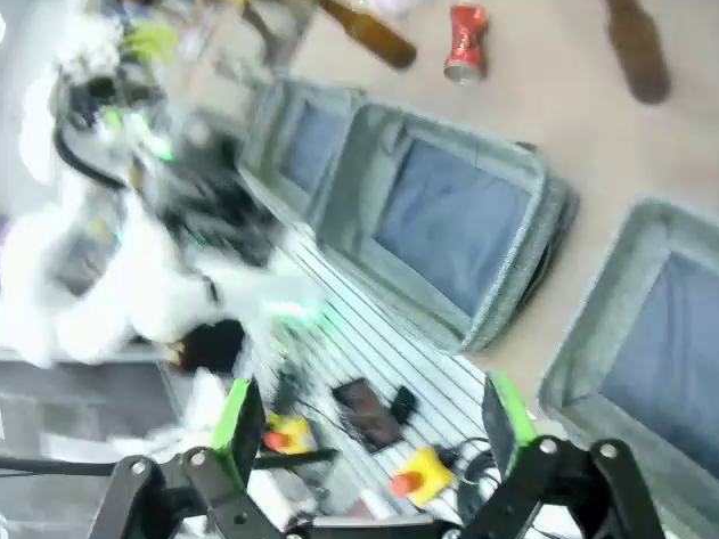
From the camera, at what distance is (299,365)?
91.8 centimetres

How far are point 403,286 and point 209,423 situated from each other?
0.765m

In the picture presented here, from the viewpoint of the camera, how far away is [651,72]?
13.43 inches

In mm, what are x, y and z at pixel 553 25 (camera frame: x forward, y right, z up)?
(434, 251, 319)

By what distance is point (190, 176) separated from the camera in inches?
82.09

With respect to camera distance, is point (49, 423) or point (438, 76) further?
point (49, 423)

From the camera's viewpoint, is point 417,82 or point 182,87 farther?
point 182,87

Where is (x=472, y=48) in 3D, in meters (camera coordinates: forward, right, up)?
(0.489, 0.151, 0.298)

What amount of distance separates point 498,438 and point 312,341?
822 mm

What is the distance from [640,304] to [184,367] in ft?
6.223

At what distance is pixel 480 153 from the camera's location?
18.36 inches

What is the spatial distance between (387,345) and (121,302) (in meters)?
0.504

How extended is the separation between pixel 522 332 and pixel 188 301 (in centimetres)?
58.5

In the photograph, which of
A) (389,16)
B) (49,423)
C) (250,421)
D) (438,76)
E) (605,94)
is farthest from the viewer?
(49,423)

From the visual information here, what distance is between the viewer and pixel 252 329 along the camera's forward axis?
0.905 meters

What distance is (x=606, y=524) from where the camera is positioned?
71 mm

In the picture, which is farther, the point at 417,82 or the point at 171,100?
the point at 171,100

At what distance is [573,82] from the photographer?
41.3 cm

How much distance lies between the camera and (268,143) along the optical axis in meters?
0.822

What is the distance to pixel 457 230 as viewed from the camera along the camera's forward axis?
50.9 centimetres

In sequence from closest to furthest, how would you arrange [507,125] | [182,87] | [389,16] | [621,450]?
1. [621,450]
2. [507,125]
3. [389,16]
4. [182,87]

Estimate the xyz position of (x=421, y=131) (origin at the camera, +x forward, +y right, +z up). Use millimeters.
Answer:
(547, 85, 191)

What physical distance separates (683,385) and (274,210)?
0.634 meters
